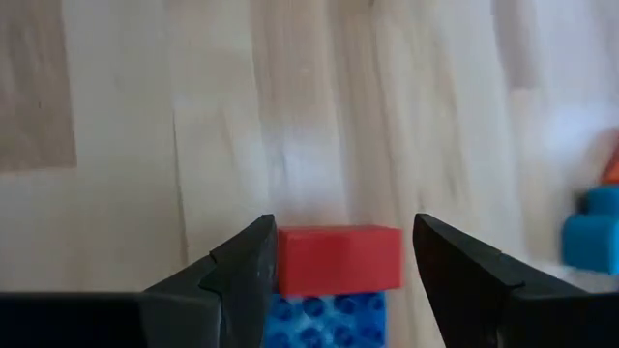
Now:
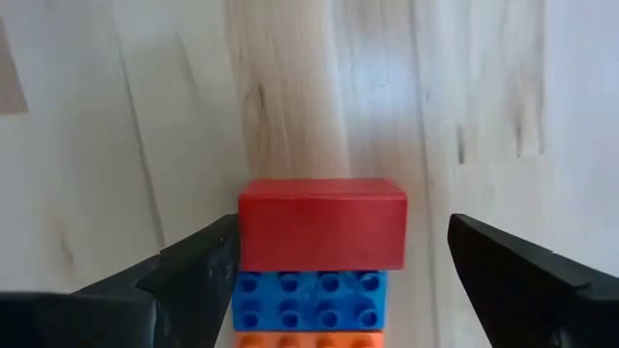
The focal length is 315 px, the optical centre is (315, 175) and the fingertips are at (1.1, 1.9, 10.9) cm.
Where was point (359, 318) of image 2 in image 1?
[368, 336]
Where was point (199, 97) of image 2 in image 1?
[235, 162]
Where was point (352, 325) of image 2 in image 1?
[364, 343]
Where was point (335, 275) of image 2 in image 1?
[349, 299]
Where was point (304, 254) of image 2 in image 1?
[327, 280]
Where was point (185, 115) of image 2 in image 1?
[222, 177]
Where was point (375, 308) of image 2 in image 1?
[379, 328]
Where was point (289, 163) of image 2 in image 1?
[304, 214]
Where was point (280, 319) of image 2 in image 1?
[309, 343]
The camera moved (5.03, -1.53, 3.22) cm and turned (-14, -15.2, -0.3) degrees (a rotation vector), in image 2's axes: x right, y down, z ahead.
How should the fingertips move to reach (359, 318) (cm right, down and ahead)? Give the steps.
In image 1: (368, 336)
Lens distortion: small
With the camera's turn undone = (368, 336) rotated by (14, 15.2, 0.3) degrees = (450, 257)
Disparity in x = 450 - 359 = 91 px
Pixels from centre = 450 - 315 = 135 px
Depth = (focal length * move right - pixels from centre * move ahead) / disparity = (315 * 5.03 - 135 * 3.22) / 91 = (1584.45 - 434.7) / 91 = 1149.75 / 91 = 12.6 cm
Right of the camera = (x - centre x) * depth / focal length = (359 - 315) * 12.6 / 315 = 1.8 cm
Down from the camera = (y - centre y) * depth / focal length = (318 - 175) * 12.6 / 315 = 5.7 cm
From the fingertips = (right, down, depth) - fingertips = (1.8, 5.7, 12.6) - (1.1, 1.9, 10.9) = (0.7, 3.8, 1.7) cm
Between the fingers? no
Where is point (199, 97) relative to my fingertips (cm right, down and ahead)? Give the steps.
In image 1: (235, 162)
Lens distortion: small
With the camera's turn undone = (235, 162) rotated by (14, 15.2, 0.3) degrees = (319, 84)
Disparity in x = 319 - 199 = 120 px
Pixels from centre = 319 - 315 = 4 px
Depth = (focal length * move right - pixels from centre * move ahead) / disparity = (315 * 5.03 - 4 * 3.22) / 120 = (1584.45 - 12.88) / 120 = 1571.57 / 120 = 13.1 cm
Right of the camera = (x - centre x) * depth / focal length = (199 - 315) * 13.1 / 315 = -4.8 cm
Down from the camera = (y - centre y) * depth / focal length = (97 - 175) * 13.1 / 315 = -3.2 cm
From the fingertips = (right, down, depth) - fingertips = (-4.8, -3.2, 13.1) - (1.1, 1.9, 10.9) = (-5.9, -5.1, 2.2) cm
Between the fingers? no
